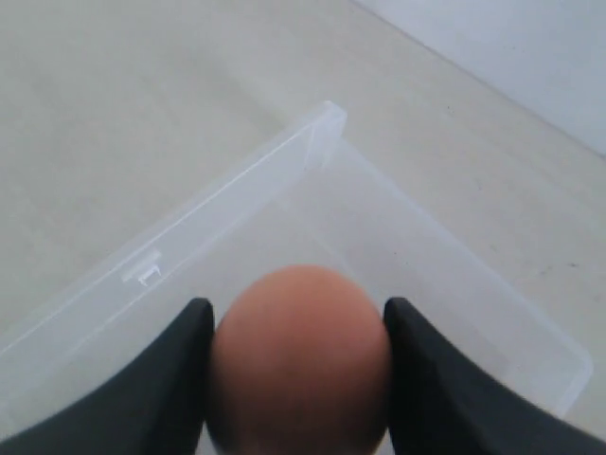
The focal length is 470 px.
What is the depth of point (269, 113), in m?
0.421
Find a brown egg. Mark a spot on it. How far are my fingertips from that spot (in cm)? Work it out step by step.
Where the fingertips would meet: pixel (299, 331), depth: about 12.0 cm
Brown egg: pixel (272, 400), depth: about 9.2 cm
Ahead = object depth - fingertip depth = 9.2 - 12.0 = -2.8 cm
Right of the fingertips: about -0.5 cm
Down from the fingertips: about 0.6 cm
Straight-line distance = sqrt(ahead^2 + right^2 + down^2) = sqrt((-2.8)^2 + (-0.5)^2 + 0.6^2) = 2.9 cm
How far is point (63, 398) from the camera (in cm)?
29.3
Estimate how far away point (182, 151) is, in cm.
39.3
